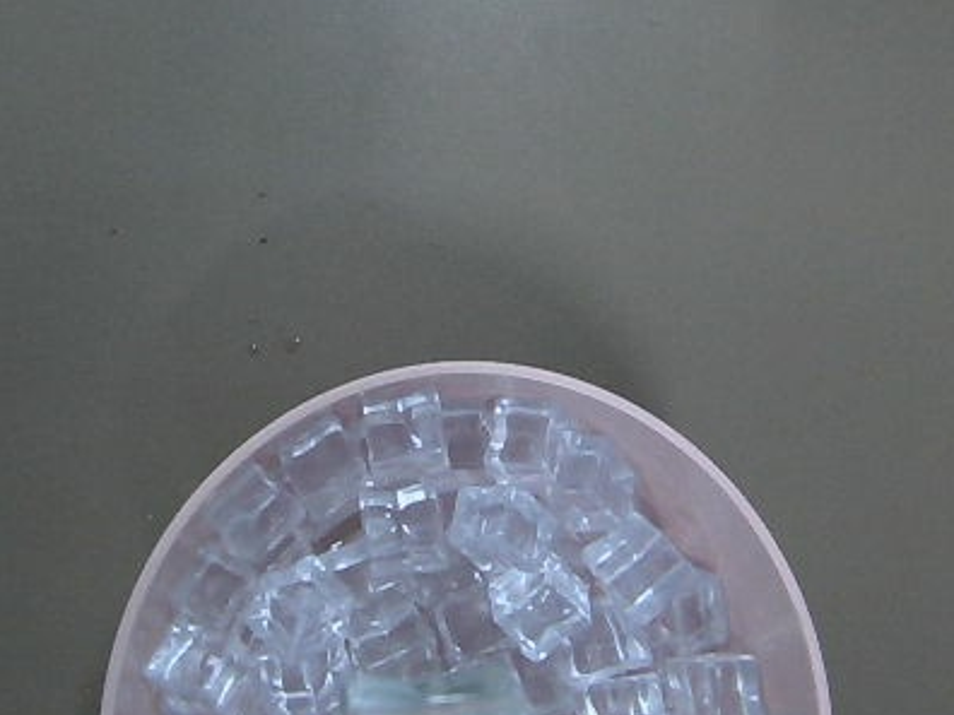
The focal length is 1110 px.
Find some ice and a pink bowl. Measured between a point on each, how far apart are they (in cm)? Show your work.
Ice: pixel (716, 689), depth ≈ 33.2 cm
Pink bowl: pixel (699, 509), depth ≈ 32.6 cm
Difference in the image plane ≈ 5.6 cm
Depth difference = 33.2 − 32.6 = 0.6 cm
Distance = √(difference in the image plane² + depth difference²) = √(5.6² + 0.6²) = 5.6 cm
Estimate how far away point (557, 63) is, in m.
0.427
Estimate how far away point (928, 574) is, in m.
0.411
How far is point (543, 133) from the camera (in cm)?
42.3
